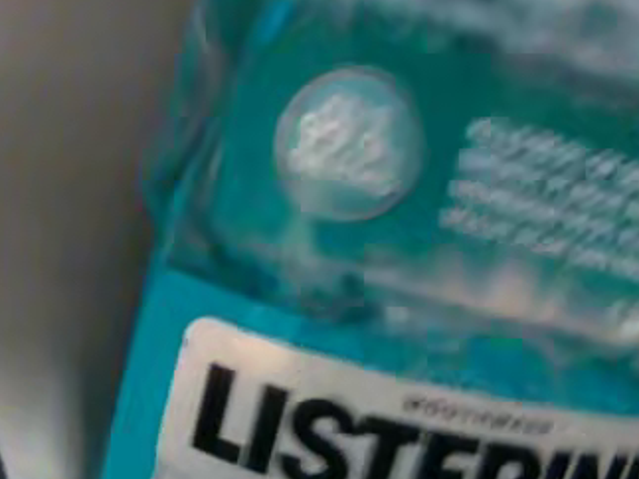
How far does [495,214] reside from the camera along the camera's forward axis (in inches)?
2.30

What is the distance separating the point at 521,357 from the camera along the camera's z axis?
0.061m

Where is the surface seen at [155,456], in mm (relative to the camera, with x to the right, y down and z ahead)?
(-17, 22, 65)

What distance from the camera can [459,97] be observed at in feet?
0.188

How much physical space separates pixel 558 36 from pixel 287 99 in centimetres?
2.5

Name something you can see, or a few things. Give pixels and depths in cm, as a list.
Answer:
- blue-green Listerine Cool Mint bottle (461, 323): 6.0 cm

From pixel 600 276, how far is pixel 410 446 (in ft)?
0.079

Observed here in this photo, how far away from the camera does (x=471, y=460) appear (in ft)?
0.200

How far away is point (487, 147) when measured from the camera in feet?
0.190

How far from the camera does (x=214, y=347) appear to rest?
61 mm

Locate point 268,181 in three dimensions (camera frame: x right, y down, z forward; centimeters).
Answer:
(-0.5, -0.5, 5.8)

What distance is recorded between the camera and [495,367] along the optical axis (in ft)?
0.198

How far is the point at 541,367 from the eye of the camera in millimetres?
61

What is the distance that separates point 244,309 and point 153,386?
0.014m
